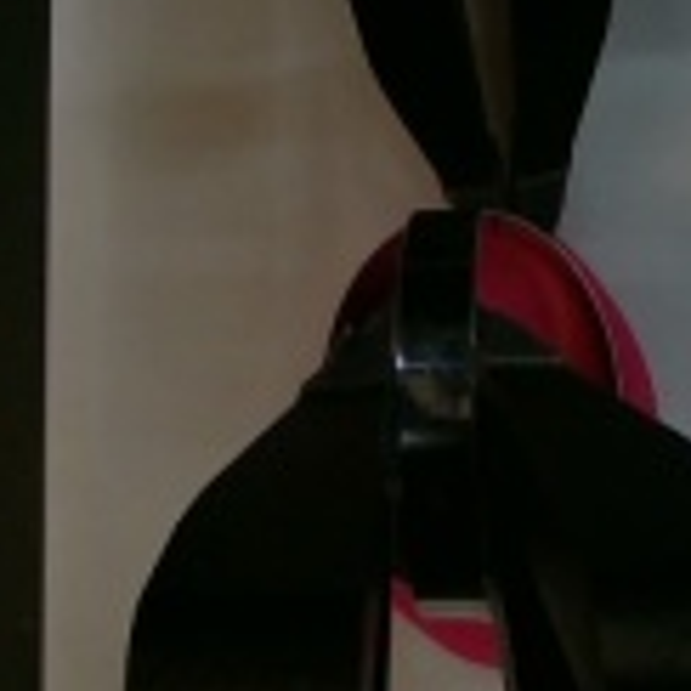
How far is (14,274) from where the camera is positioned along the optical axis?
26.1cm

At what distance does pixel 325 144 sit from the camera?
0.24 meters

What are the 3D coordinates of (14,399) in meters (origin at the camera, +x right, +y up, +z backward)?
(-0.095, -0.011, -0.260)

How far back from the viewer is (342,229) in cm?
24.2

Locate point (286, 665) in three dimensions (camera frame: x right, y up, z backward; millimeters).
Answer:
(-5, -19, -73)

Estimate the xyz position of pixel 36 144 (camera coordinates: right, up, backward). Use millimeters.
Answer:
(-90, 44, -260)

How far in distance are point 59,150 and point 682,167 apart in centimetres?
17.4

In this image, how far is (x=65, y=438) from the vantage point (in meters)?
0.26

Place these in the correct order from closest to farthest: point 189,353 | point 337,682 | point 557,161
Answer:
point 337,682, point 557,161, point 189,353

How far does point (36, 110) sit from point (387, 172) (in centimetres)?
10.6

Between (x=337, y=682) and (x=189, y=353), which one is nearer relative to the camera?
(x=337, y=682)

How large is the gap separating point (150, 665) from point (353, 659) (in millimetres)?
16

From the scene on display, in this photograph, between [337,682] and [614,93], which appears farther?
[614,93]

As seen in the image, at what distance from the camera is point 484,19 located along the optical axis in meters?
0.23

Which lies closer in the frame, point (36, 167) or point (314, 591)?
point (314, 591)

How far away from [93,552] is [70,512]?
0.01 m

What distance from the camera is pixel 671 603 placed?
2.86 inches

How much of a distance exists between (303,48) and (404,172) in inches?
1.56

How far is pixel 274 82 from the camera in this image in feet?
0.81

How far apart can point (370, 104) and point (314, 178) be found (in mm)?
22

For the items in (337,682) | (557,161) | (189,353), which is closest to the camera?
(337,682)

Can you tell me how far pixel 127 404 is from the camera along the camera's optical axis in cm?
25.4

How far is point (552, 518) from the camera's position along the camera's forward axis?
0.283 ft
